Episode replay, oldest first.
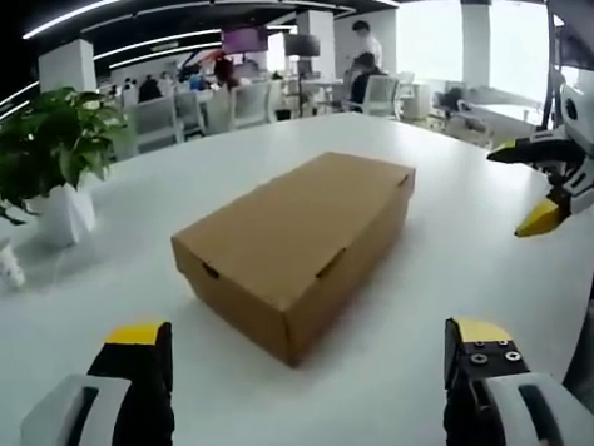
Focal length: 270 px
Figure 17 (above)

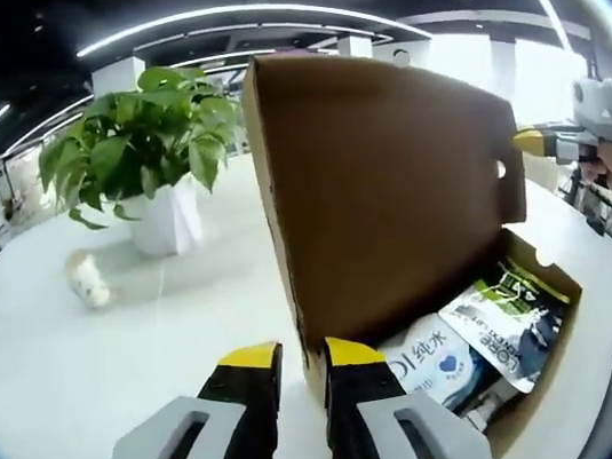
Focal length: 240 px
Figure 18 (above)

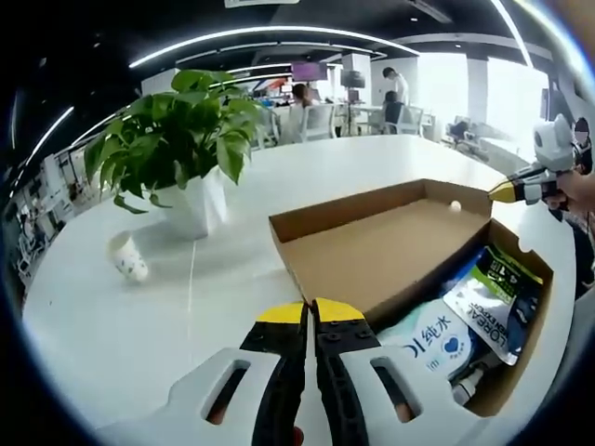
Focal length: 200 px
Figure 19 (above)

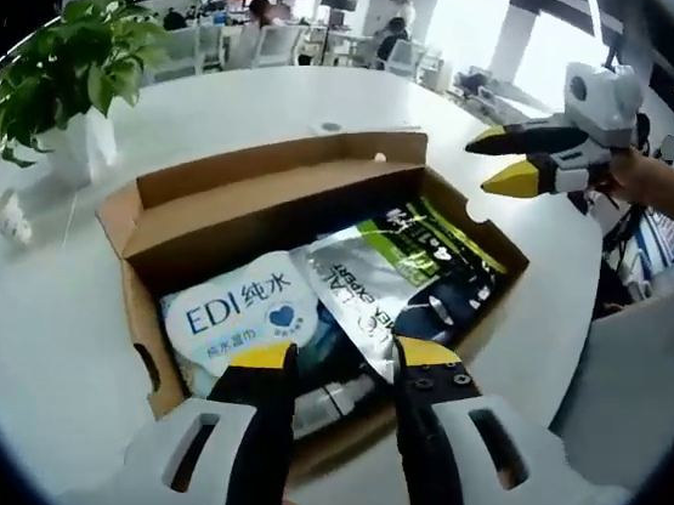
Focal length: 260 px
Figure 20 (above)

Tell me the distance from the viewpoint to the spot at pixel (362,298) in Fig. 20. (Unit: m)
about 0.17 m

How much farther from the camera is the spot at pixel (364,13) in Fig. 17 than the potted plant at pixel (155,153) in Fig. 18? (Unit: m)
4.63 m

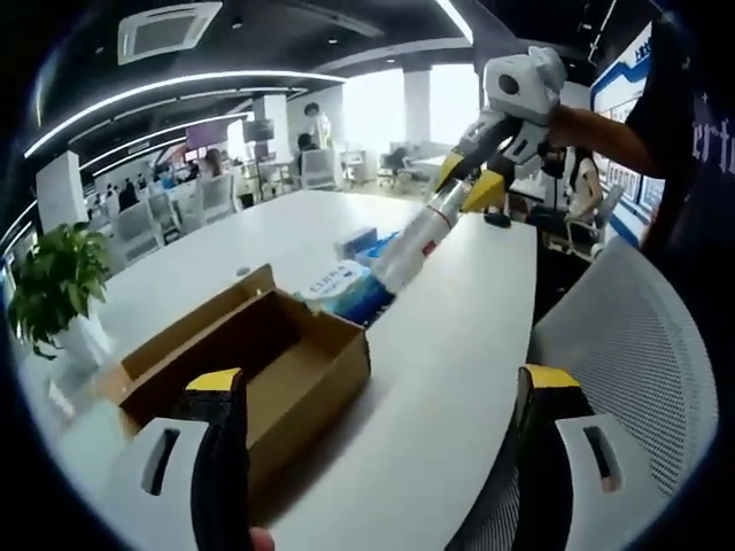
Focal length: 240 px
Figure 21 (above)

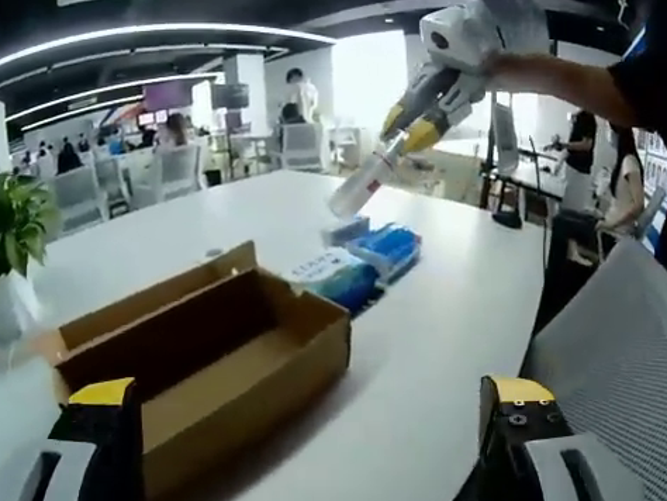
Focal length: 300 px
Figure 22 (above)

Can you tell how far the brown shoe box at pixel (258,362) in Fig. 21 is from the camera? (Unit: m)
about 0.30 m

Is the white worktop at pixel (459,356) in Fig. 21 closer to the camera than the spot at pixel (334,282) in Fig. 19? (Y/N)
N

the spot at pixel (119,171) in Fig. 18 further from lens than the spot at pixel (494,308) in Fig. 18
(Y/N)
Y

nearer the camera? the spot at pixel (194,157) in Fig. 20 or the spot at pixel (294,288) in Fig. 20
the spot at pixel (294,288) in Fig. 20

